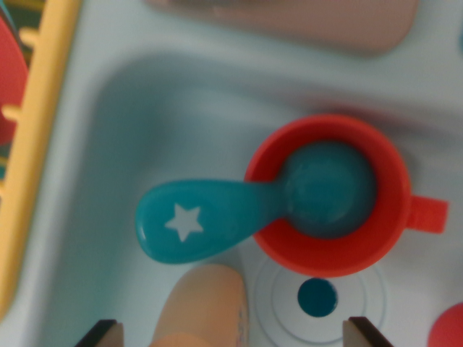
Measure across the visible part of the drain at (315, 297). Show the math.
Real span ≈ 1.8 cm
Opposite edges: (297, 297), (336, 297)
Apparent span = 336 − 297 = 39 px
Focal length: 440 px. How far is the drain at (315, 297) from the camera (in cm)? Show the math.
Distance from the camera = focal length × real span / apparent span = 440 × 1.8 / 39 = 20.3 cm
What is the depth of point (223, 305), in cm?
16.0
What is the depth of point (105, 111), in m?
0.15
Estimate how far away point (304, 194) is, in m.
0.17
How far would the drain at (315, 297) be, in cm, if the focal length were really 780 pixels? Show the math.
Distance from the camera = focal length × real span / apparent span = 780 × 1.8 / 39 = 36.0 cm
